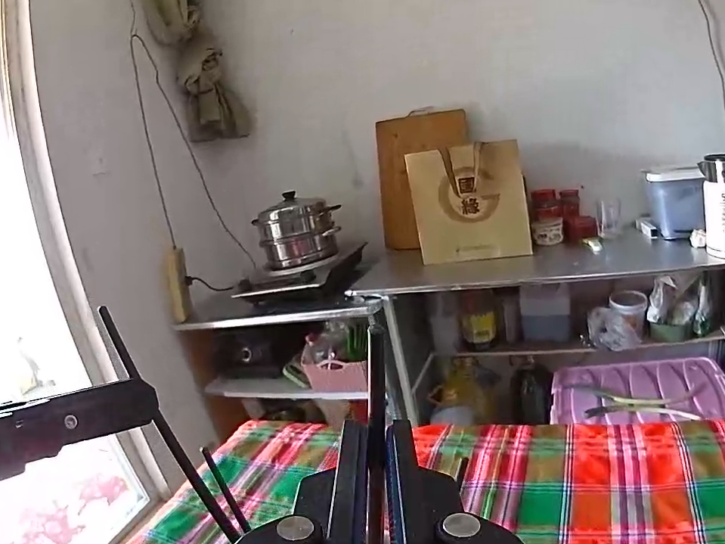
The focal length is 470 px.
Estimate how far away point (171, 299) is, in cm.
144.5
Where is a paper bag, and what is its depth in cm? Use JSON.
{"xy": [469, 191], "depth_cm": 119.6}
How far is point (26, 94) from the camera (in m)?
0.97
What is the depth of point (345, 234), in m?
1.65
